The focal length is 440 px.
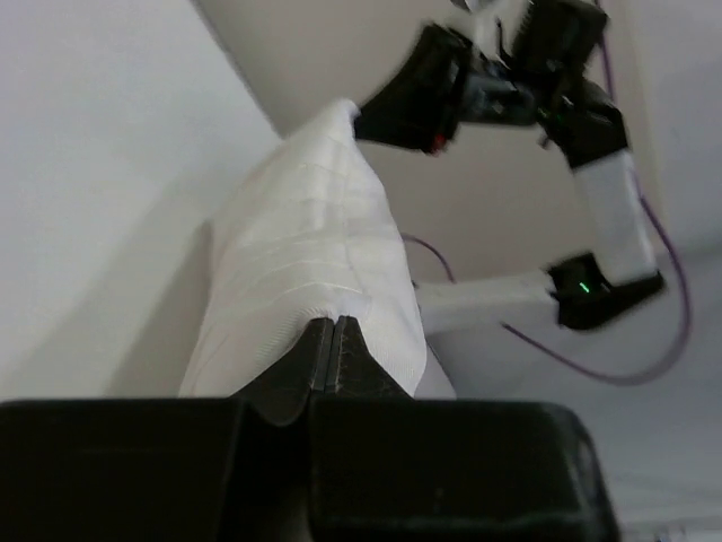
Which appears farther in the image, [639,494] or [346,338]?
[639,494]

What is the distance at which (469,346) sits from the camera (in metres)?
1.026

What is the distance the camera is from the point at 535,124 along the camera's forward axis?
43.6 centimetres

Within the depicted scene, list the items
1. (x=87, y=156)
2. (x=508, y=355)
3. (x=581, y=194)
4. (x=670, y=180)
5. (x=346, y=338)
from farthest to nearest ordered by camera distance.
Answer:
(x=508, y=355)
(x=670, y=180)
(x=581, y=194)
(x=87, y=156)
(x=346, y=338)

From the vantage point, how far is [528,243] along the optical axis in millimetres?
896

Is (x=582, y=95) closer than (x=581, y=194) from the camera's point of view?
Yes

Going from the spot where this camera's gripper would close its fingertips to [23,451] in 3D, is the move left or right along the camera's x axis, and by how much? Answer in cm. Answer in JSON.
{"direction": "left", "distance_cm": 1.9}

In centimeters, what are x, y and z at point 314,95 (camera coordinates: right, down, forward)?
(-6.9, -32.6, 80.1)

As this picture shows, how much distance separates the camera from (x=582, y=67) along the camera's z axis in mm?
399

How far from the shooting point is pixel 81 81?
1.372 feet

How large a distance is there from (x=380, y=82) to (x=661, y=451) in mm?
1047

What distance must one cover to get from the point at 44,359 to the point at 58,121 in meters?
0.209

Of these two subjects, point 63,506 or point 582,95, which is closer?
point 63,506

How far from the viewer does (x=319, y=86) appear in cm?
78.9

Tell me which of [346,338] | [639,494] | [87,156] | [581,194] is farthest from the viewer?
[639,494]

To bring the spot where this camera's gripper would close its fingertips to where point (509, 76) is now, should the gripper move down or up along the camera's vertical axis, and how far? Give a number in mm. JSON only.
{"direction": "up", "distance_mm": 200}

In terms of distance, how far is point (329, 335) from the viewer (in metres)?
0.120

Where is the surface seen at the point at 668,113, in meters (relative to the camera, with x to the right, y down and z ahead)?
(0.442, -0.226, 0.613)

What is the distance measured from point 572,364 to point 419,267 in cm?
39.1

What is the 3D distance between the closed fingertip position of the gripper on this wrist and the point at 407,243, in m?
0.818

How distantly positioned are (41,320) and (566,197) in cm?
82.6

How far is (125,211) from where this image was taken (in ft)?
1.380

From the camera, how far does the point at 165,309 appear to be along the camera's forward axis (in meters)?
0.431

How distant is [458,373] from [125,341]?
862 mm

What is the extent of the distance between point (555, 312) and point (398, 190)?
0.413 m

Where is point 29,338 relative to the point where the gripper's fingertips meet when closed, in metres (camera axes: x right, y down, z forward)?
(-0.227, 0.029, 0.166)

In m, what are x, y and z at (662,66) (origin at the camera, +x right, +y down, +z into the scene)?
(0.412, -0.278, 0.582)
